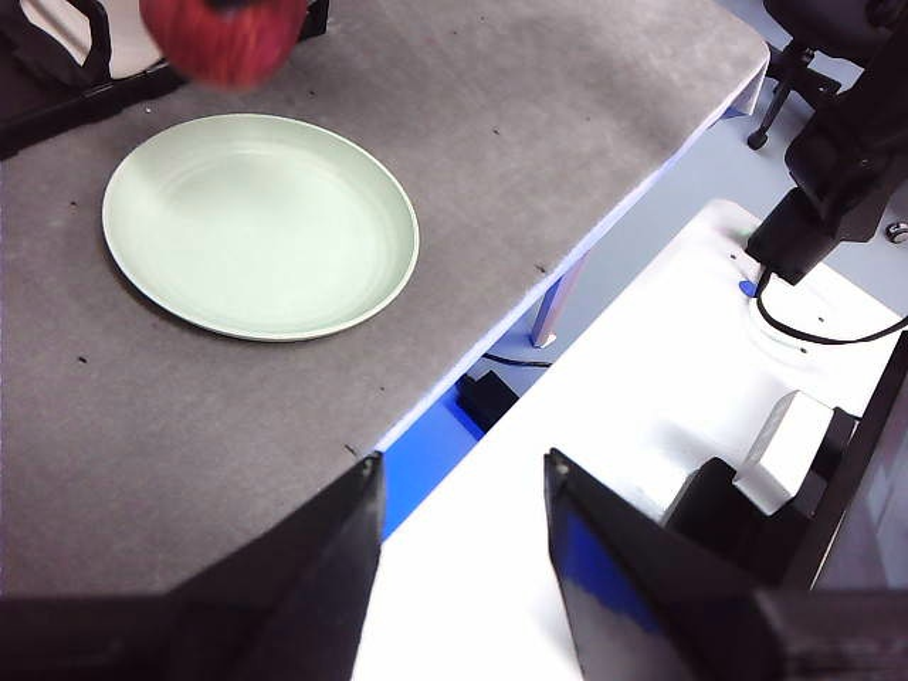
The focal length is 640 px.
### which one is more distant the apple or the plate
the plate

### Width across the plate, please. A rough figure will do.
0.20 m

